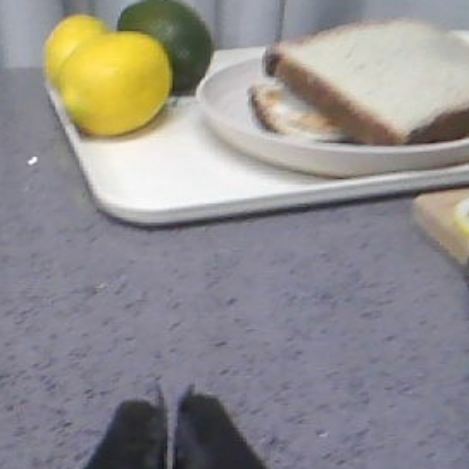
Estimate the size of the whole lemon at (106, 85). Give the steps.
Actual size ~ 7.2 cm
Edges: (63, 100), (167, 65)
Size in the image = sqrt((167 - 63)**2 + (100 - 65)**2) = 110 px
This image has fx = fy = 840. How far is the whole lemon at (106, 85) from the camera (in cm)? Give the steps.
Depth = focal length * actual size / size in the image = 840 * 7.2 / 110 = 55.0 cm
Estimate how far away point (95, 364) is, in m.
0.336
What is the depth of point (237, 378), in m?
0.326
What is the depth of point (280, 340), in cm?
34.7
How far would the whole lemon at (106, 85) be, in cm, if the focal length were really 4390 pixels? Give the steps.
Depth = focal length * actual size / size in the image = 4390 * 7.2 / 110 = 287.3 cm
